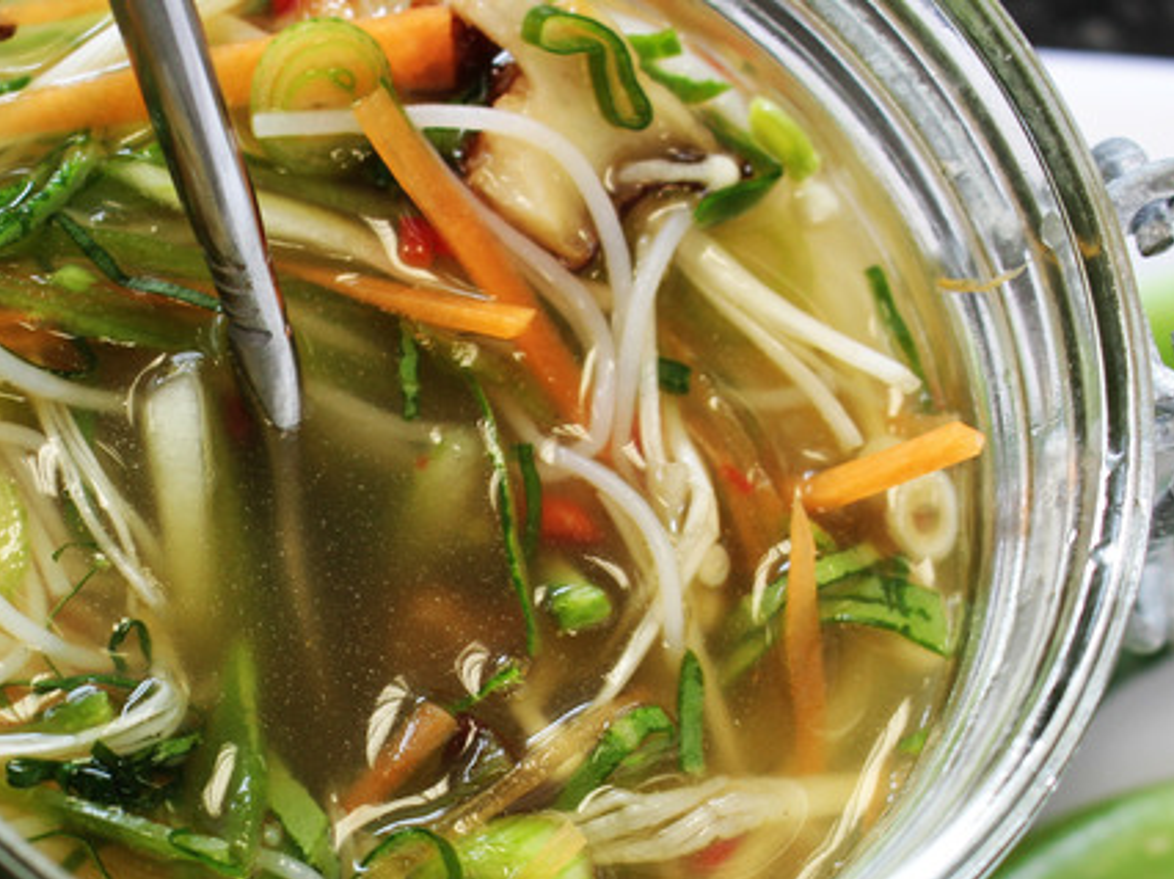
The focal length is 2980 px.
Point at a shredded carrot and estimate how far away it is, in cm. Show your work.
Pixel: (472, 243)
Endpoints: (370, 95), (585, 417)
Span in pixels = sqrt((585 - 370)**2 + (417 - 95)**2) = 387 px
True span ~ 3.1 cm
Depth = focal length * true span / span in pixels = 2980 * 3.1 / 387 = 23.9 cm
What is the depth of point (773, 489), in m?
0.241
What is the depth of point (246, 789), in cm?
21.7
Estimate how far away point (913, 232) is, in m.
0.252
